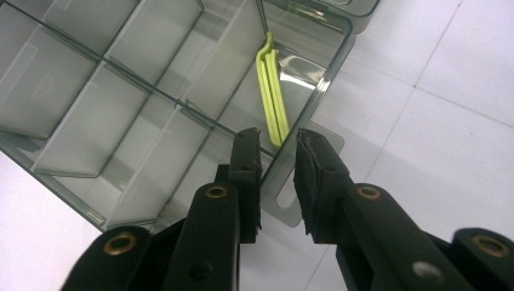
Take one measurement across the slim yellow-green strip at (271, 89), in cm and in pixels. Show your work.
True size ≈ 1.1 cm
Edge pixels: (260, 91), (281, 88)
Size in pixels = sqrt((281 - 260)^2 + (91 - 88)^2) = 21 px
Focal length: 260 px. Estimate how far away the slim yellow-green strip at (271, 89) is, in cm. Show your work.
Distance = focal length * true size / size in pixels = 260 * 1.1 / 21 = 13.6 cm
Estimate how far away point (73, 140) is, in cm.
13.4
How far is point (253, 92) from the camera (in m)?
0.153
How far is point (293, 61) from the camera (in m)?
0.152
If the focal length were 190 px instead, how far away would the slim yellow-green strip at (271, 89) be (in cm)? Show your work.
Distance = focal length * true size / size in pixels = 190 * 1.1 / 21 = 10.0 cm
